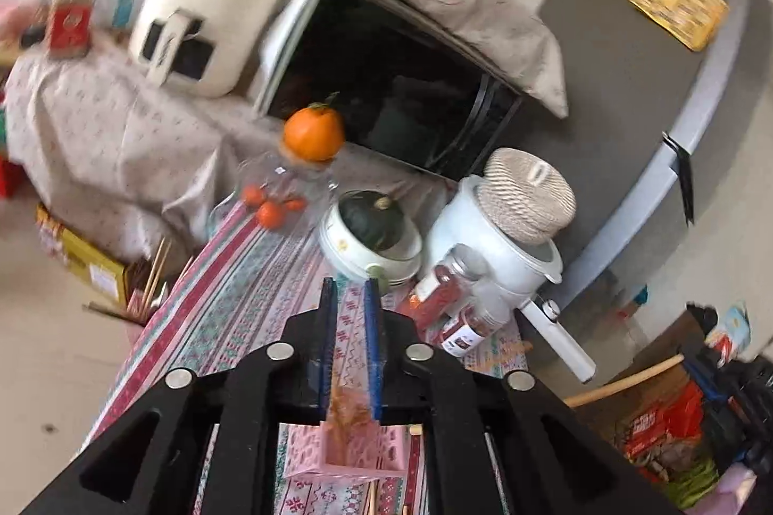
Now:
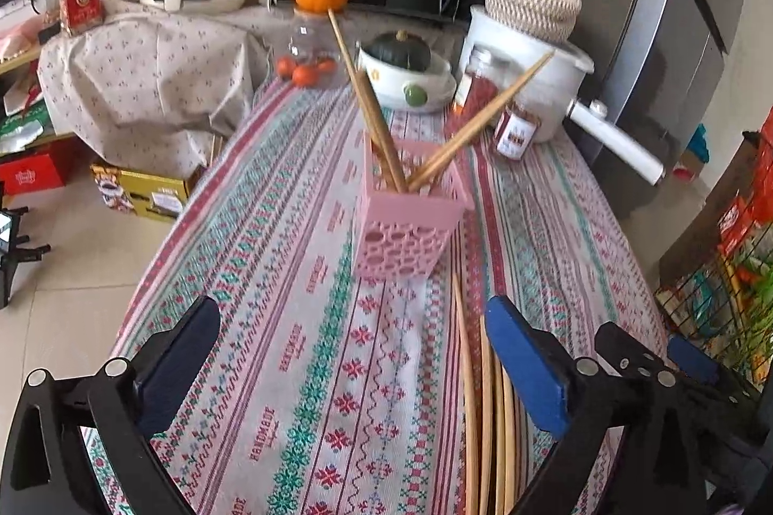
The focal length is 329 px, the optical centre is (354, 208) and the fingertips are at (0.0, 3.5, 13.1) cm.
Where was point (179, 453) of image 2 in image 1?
out of view
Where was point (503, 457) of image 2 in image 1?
out of view
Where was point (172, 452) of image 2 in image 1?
out of view
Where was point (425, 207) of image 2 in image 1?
[358, 471]
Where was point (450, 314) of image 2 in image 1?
out of view
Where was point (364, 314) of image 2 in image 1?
[290, 512]
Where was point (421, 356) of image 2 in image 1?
out of view
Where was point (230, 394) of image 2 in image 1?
out of view
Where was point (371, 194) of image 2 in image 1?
[318, 463]
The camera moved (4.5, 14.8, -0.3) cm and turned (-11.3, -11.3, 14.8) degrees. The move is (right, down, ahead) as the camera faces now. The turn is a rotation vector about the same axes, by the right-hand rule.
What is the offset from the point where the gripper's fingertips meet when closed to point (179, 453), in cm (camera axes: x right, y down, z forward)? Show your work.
Same point in image 1: out of view, so can't triangulate
Estimated depth ≈ 14.3 cm
Right of the camera ≈ -11.2 cm
Down from the camera ≈ 15.7 cm
From the fingertips = (right, down, depth) − fingertips = (-11.2, 15.7, 14.3) − (0.0, 3.5, 13.1) = (-11.2, 12.2, 1.2) cm
Is that point where the fingertips would close? no
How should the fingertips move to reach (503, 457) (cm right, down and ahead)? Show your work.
Same point in image 1: out of view, so can't triangulate
Estimated depth ≈ 16.5 cm
Right of the camera ≈ 10.7 cm
Down from the camera ≈ 17.8 cm
From the fingertips = (right, down, depth) − fingertips = (10.7, 17.8, 16.5) − (0.0, 3.5, 13.1) = (10.7, 14.3, 3.4) cm
Is that point where the fingertips would close? no
